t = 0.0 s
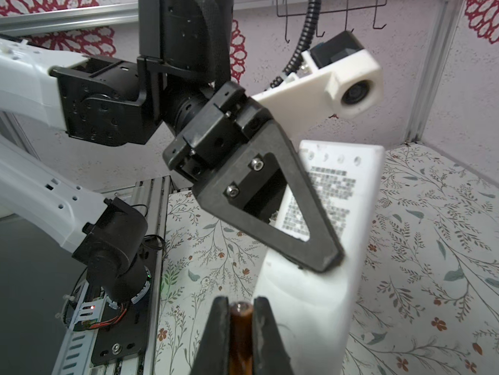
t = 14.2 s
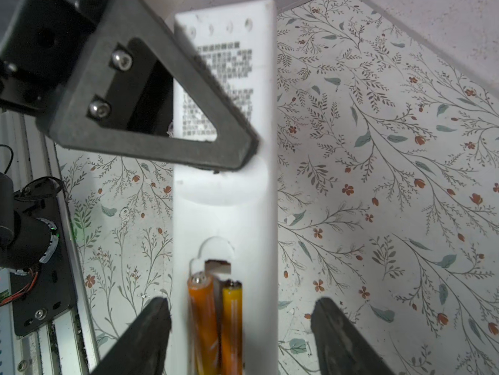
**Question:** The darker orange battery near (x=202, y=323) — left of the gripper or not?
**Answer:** Yes

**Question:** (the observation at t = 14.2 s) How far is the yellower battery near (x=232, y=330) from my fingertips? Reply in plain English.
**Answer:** Distance from the fingertips to the yellower battery near (x=232, y=330): 0.015 m.

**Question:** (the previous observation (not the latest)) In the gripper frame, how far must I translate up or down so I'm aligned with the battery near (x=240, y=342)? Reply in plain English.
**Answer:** According to the wrist camera, the battery near (x=240, y=342) sits relative to the claw's center line at 0.002 m down.

